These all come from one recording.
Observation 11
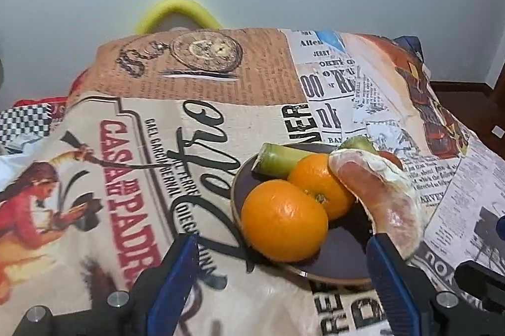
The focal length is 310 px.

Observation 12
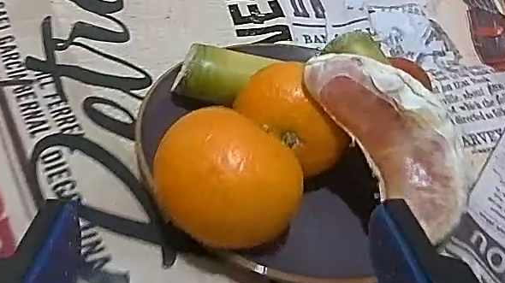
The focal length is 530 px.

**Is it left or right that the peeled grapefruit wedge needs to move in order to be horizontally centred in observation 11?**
Left

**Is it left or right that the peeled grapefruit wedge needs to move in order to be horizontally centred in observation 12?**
Left

